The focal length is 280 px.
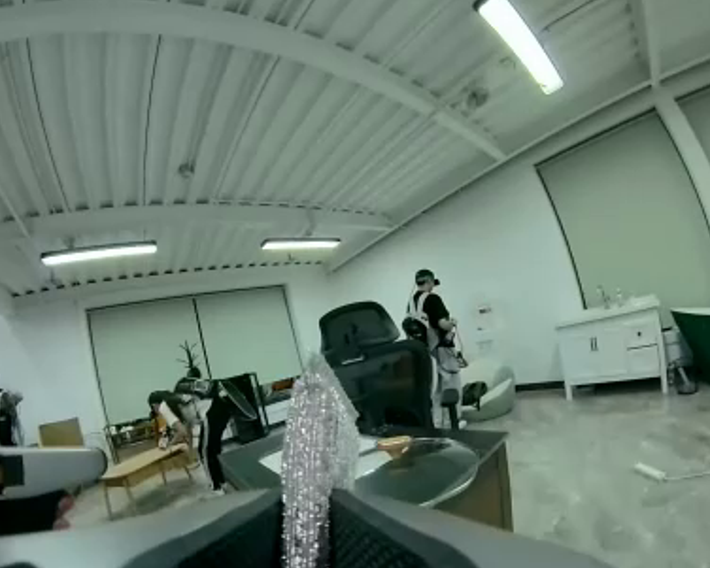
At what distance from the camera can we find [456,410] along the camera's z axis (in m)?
1.23

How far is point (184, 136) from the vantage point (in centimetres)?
200.1

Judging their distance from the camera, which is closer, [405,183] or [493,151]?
[493,151]

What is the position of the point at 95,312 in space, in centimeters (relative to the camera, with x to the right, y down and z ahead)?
(-401.1, 22.9, 340.8)

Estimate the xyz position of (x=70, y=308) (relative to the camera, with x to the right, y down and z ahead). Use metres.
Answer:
(-4.266, 0.121, 3.127)

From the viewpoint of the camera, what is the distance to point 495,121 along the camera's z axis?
2908mm

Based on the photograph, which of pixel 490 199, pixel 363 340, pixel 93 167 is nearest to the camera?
pixel 363 340

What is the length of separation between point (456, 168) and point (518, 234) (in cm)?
116.3

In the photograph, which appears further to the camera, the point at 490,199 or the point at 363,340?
the point at 490,199

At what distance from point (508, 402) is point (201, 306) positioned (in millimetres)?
4625

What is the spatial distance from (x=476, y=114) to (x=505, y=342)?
2581mm

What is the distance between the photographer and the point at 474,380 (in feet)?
10.07

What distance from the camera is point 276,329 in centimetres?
503.2

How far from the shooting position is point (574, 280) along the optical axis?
114.55 inches

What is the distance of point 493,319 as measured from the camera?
345.7 centimetres

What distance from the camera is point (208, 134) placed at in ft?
6.87

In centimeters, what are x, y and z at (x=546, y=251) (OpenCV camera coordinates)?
(222.2, -45.2, 315.7)

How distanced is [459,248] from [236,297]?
365.3 centimetres

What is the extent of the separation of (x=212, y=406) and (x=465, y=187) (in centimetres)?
404.1

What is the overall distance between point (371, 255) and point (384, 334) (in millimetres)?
4156

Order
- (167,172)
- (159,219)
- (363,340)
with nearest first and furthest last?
(363,340) → (167,172) → (159,219)

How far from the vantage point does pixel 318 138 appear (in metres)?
2.62

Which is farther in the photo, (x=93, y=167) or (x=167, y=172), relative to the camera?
(x=167, y=172)
